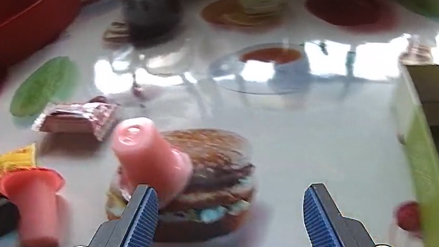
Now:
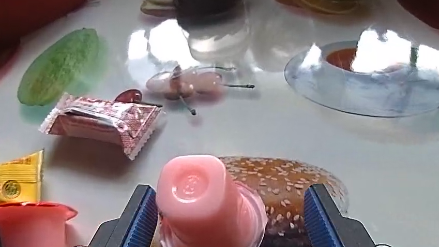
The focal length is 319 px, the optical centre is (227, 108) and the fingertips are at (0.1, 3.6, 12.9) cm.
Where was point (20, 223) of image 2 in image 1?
[23, 186]
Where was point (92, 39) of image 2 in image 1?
[66, 64]
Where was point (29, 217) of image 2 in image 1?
[30, 180]
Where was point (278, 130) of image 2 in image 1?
[204, 111]
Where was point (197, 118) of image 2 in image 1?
[147, 109]
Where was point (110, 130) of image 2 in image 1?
[84, 121]
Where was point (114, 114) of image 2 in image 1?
[86, 110]
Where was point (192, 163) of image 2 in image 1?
[132, 123]
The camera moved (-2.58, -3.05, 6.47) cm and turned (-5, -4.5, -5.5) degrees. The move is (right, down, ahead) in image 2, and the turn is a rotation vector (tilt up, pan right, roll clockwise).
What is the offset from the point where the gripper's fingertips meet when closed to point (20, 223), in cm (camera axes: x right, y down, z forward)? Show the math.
Same point in image 1: (23, 186)
Lens distortion: too large to triangulate
Depth by eye ≈ 11.2 cm
Right of the camera ≈ -9.1 cm
Down from the camera ≈ 5.1 cm
Offset = (right, down, depth) − fingertips = (-9.1, 5.1, 11.2) − (0.1, 3.6, 12.9) = (-9.2, 1.5, -1.7) cm
Between the fingers? no
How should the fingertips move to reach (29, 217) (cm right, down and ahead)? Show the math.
Same point in image 1: (30, 180)
Lens distortion: too large to triangulate
Depth by eye ≈ 11.4 cm
Right of the camera ≈ -8.7 cm
Down from the camera ≈ 4.8 cm
Offset = (right, down, depth) − fingertips = (-8.7, 4.8, 11.4) − (0.1, 3.6, 12.9) = (-8.8, 1.2, -1.5) cm
Between the fingers? no
